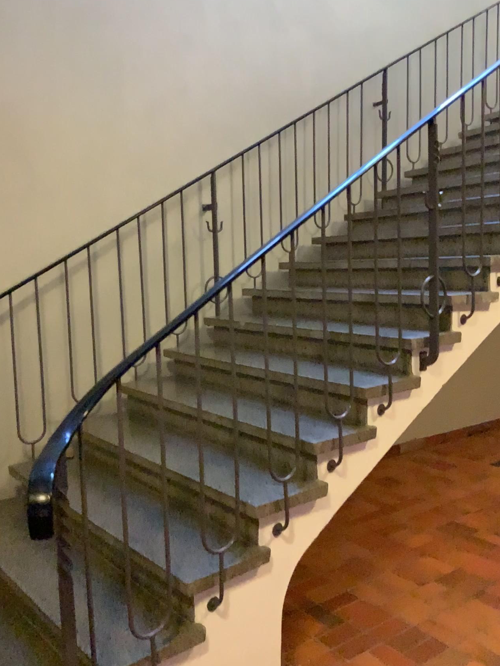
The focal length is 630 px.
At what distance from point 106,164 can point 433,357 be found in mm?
2148

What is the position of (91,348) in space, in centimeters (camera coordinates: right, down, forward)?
(-92, 9, 370)

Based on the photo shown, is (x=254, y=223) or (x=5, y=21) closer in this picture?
(x=5, y=21)

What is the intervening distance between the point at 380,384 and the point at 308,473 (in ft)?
1.58

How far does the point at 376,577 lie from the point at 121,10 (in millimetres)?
3434

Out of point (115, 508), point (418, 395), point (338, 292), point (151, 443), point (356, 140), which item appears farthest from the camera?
point (356, 140)

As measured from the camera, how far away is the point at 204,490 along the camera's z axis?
241 cm

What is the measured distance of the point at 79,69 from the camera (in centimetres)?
352

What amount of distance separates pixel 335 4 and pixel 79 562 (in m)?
4.38

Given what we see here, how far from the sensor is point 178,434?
2981 millimetres

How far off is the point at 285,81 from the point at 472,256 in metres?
2.11

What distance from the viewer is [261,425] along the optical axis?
283 cm

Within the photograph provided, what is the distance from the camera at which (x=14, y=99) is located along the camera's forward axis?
10.9ft

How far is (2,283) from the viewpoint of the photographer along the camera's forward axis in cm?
335

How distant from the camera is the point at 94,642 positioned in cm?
198

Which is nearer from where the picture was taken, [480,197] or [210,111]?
[480,197]

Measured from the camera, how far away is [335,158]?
469 centimetres

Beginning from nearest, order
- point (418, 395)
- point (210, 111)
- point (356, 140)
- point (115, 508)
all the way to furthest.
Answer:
point (115, 508) → point (418, 395) → point (210, 111) → point (356, 140)

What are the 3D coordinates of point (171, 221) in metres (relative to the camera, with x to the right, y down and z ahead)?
(-0.49, -0.70, 3.94)

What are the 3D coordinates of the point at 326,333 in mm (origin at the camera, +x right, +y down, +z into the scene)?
(360, 3, 2991)

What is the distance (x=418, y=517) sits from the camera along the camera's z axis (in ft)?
13.2

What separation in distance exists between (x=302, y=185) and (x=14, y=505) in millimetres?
2850

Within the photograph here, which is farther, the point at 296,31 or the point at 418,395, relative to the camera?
the point at 296,31
